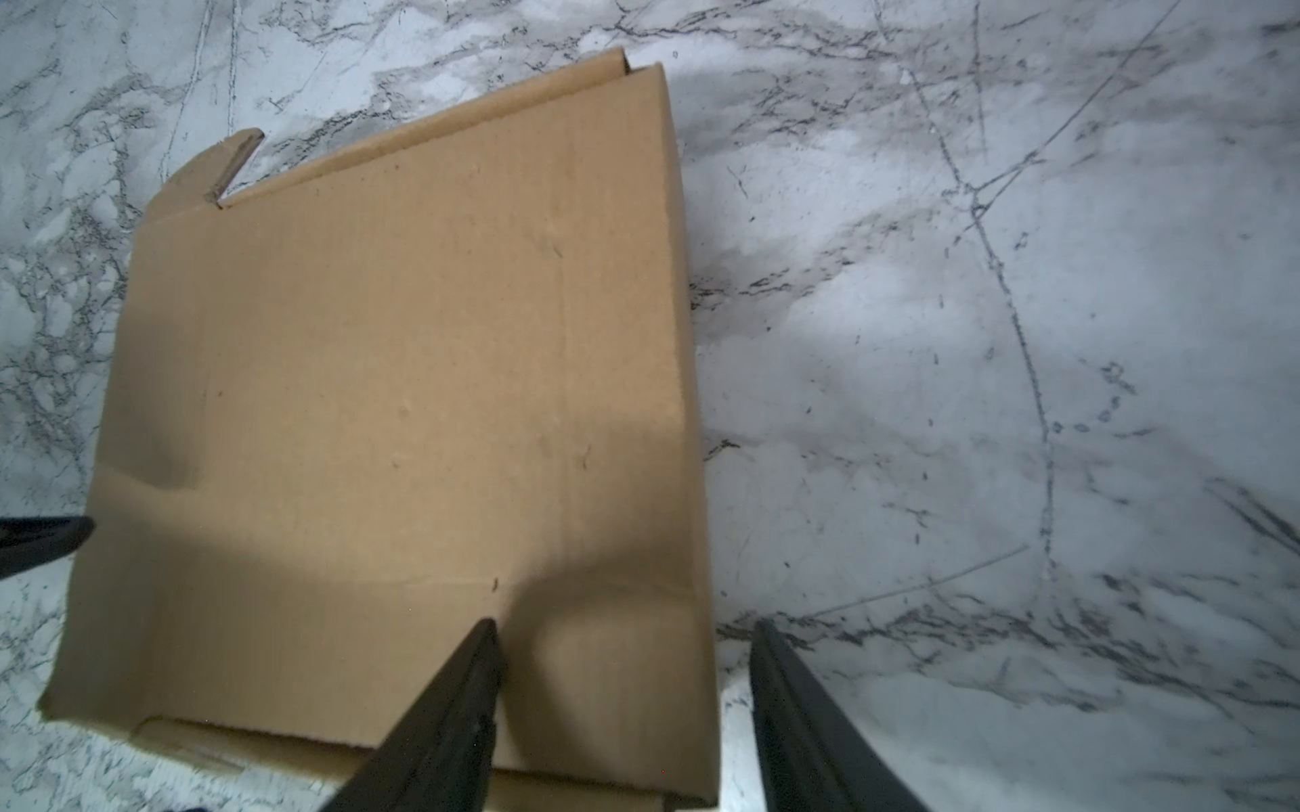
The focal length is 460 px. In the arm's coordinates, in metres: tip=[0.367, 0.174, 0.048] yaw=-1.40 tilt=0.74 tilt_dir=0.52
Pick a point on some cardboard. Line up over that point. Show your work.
Cardboard: pixel (399, 432)
Where the gripper would land: (637, 653)
Error right in the picture ≈ -0.062 m
Error up in the picture ≈ 0.045 m
Picture right, in the arm's axes = (cos(yaw), sin(yaw)) = (cos(-1.40), sin(-1.40)) = (0.170, -0.985)
Picture up, in the arm's axes = (-sin(yaw), cos(yaw)) = (0.985, 0.170)
Move = error right × picture right + error up × picture up = -0.062 × (0.170, -0.985) + 0.045 × (0.985, 0.170) = (0.034, 0.069) m
Target = tip + move = (0.367, 0.174) + (0.034, 0.069) = (0.401, 0.243) m
Distance to move = √(0.034² + 0.069²) = 0.077 m
Lined up to begin with (within 0.02 m)? 0.077 ≥ 0.02, so no
